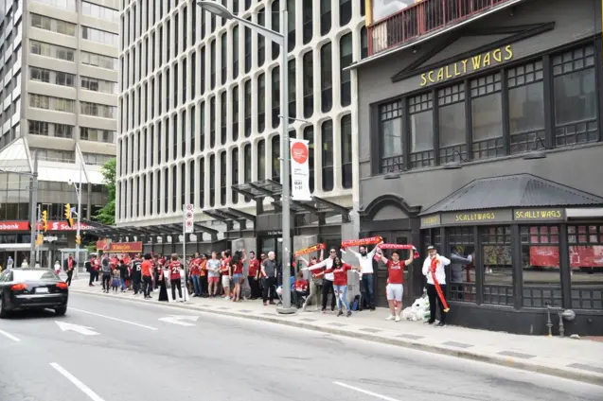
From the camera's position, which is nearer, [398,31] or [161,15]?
[398,31]

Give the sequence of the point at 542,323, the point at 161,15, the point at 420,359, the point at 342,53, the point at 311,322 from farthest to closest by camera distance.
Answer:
the point at 161,15 > the point at 342,53 > the point at 311,322 > the point at 542,323 > the point at 420,359

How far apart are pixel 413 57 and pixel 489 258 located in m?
6.83

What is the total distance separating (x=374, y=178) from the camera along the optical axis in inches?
725

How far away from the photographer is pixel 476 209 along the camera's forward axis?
531 inches

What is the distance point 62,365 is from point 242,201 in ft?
62.4

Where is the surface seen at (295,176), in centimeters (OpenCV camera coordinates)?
(-17, -72, 1719)

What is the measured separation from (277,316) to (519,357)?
7.83 meters

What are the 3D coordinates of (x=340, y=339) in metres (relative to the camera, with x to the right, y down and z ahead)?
(0.87, 3.10, 12.84)

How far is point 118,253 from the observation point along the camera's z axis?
39885 mm

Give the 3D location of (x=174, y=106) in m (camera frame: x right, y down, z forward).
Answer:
(-8.00, -5.94, 36.16)

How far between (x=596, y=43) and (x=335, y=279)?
875 cm

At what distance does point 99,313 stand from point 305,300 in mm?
6545

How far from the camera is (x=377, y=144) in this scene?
60.9 ft

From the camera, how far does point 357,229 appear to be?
19170 millimetres

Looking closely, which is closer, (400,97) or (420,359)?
(420,359)

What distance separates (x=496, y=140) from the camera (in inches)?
590

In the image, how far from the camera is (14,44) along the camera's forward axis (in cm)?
7072

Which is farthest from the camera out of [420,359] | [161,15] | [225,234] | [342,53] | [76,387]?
[161,15]

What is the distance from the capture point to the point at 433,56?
1653cm

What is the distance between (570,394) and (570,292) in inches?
192

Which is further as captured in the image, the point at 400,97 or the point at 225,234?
the point at 225,234

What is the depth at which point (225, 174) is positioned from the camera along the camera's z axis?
98.5 feet
